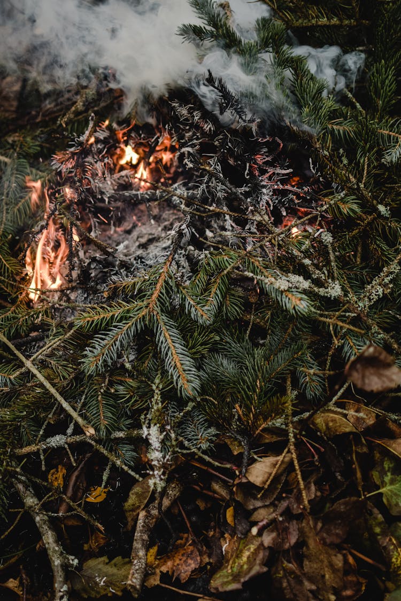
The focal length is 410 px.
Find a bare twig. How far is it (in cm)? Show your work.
Position in the image: (145, 534)
Edges: (128, 588), (174, 480)
Size in pixels = sqrt((174 - 128)^2 + (588 - 480)^2) = 117 px
Real size ≈ 14.8 cm
Depth = focal length * real size / size in pixels = 410 * 14.8 / 117 = 51.9 cm
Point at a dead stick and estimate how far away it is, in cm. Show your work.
Position in the image: (293, 444)
Edges: (286, 376), (307, 511)
Size in pixels = sqrt((307 - 286)^2 + (511 - 376)^2) = 137 px
Real size ≈ 16.1 cm
Depth = focal length * real size / size in pixels = 410 * 16.1 / 137 = 48.2 cm
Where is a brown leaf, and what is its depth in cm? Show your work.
Position in the image: (178, 561)
Edges: (145, 582), (203, 548)
Size in pixels = sqrt((203 - 145)^2 + (582 - 548)^2) = 67 px
Real size ≈ 8.4 cm
Depth = focal length * real size / size in pixels = 410 * 8.4 / 67 = 51.4 cm
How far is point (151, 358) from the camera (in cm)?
57.4
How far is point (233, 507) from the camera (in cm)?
51.3
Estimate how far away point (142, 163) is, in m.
0.771
